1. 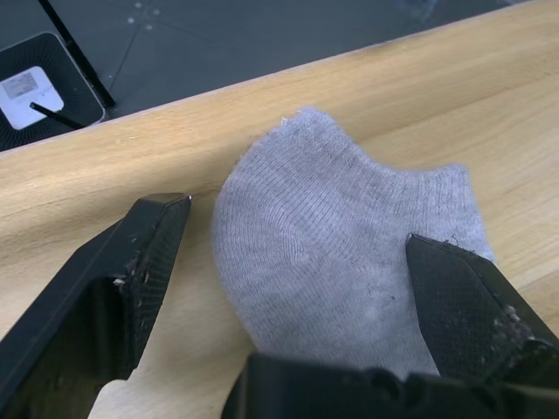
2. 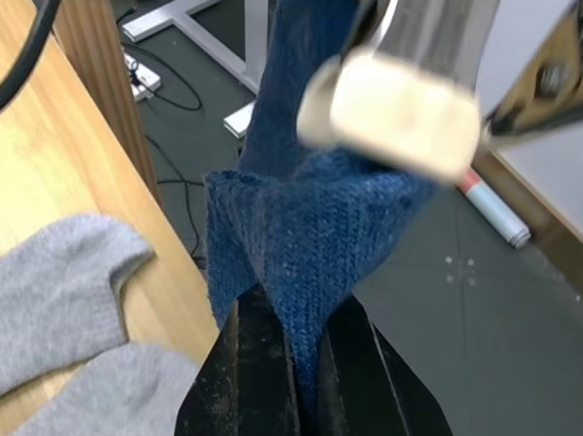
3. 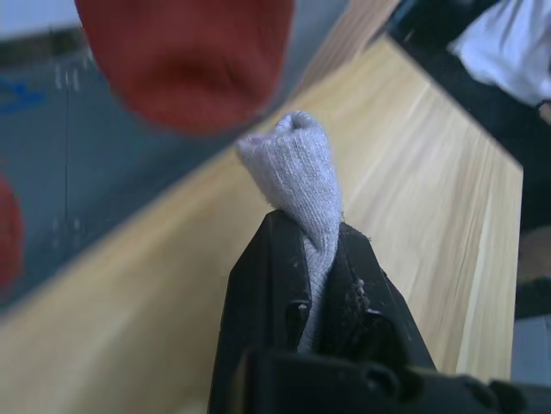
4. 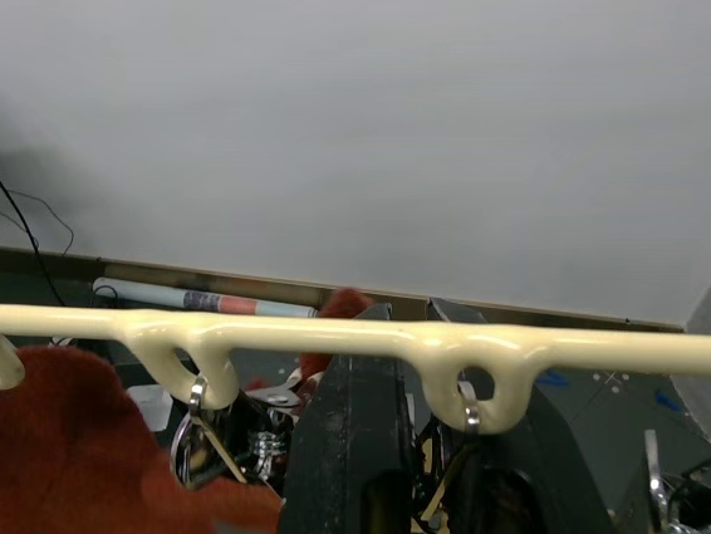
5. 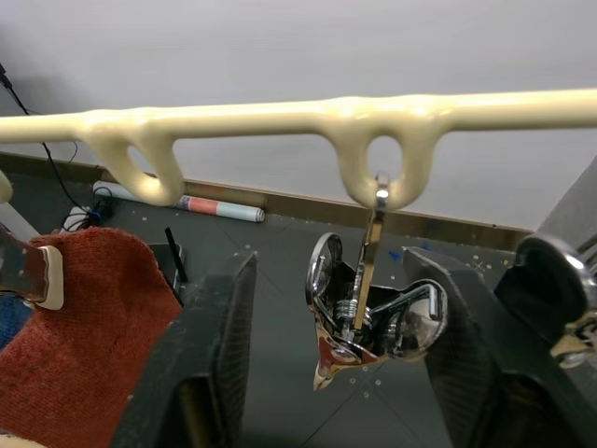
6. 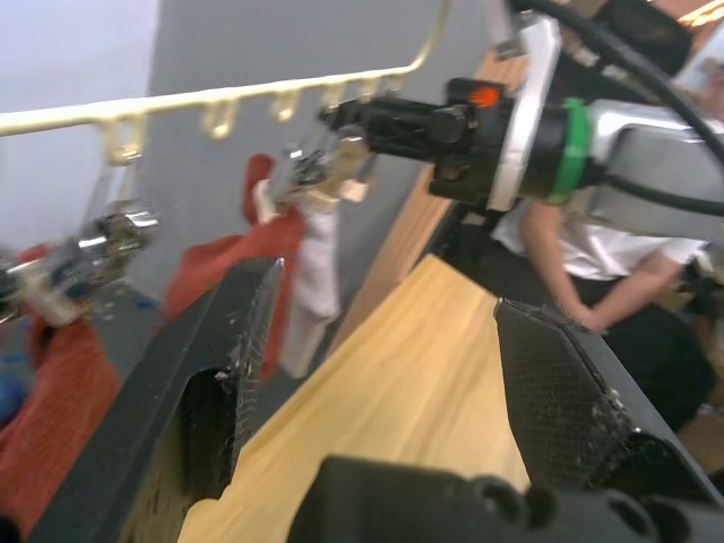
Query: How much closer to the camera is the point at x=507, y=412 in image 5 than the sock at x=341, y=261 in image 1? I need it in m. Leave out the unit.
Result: 0.040
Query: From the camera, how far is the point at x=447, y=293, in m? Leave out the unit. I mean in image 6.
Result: 0.560
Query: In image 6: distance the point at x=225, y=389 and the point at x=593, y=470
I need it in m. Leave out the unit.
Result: 0.055
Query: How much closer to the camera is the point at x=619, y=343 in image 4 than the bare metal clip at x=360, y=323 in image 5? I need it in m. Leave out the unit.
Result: 0.027
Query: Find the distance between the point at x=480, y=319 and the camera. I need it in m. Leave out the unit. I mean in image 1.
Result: 0.071
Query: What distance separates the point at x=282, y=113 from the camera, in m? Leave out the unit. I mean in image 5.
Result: 0.077
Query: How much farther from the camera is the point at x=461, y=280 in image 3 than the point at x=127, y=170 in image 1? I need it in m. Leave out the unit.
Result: 0.140
